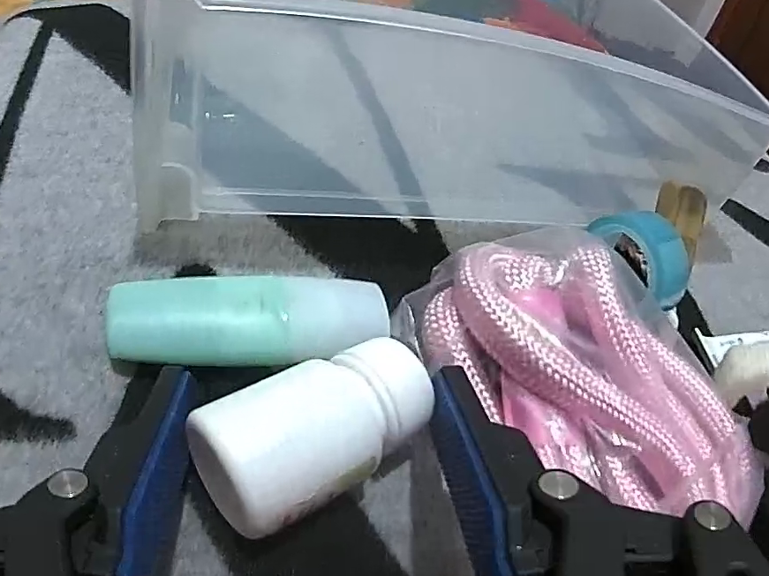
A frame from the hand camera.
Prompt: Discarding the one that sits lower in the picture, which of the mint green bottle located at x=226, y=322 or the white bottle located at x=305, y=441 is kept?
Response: The mint green bottle.

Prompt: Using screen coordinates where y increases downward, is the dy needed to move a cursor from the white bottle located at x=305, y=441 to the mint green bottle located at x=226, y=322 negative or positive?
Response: Negative.

